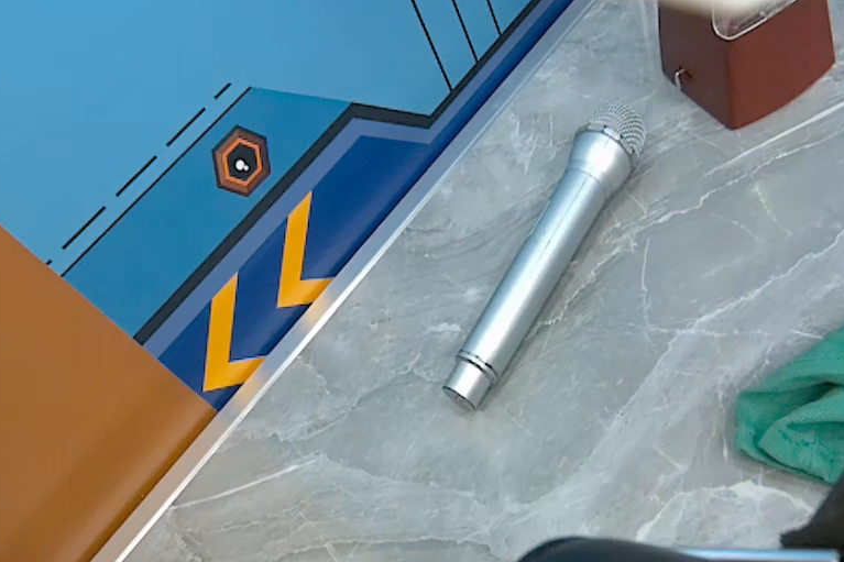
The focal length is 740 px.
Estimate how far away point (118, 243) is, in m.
0.48
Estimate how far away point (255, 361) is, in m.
0.60
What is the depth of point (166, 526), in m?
0.52
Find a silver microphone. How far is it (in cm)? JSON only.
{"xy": [606, 142], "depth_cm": 51.9}
